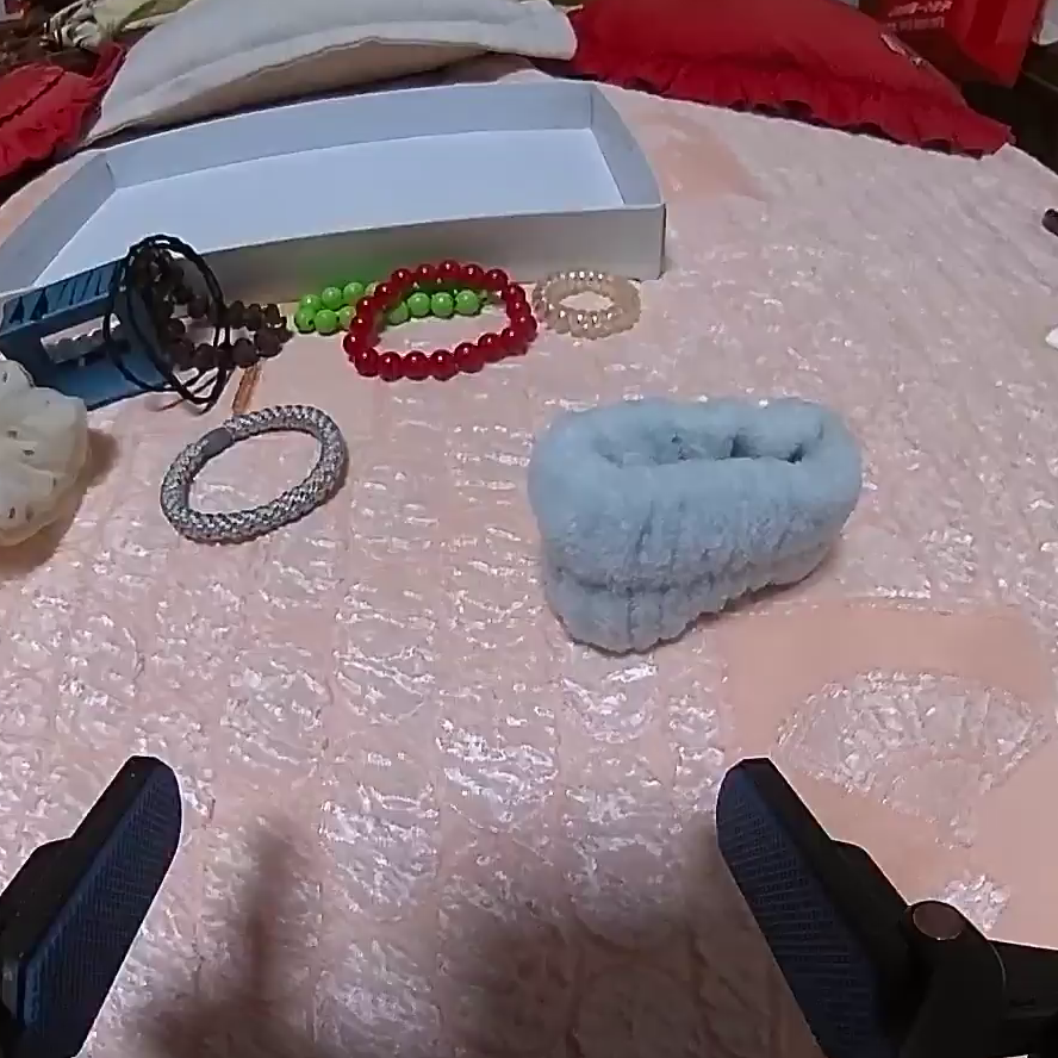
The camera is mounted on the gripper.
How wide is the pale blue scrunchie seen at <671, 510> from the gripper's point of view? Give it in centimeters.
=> 5 centimeters
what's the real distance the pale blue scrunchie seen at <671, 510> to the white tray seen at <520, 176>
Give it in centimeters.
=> 29 centimeters
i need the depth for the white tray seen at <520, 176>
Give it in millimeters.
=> 352 millimeters
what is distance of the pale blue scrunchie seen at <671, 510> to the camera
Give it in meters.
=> 0.14 meters
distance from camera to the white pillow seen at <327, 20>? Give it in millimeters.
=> 447 millimeters
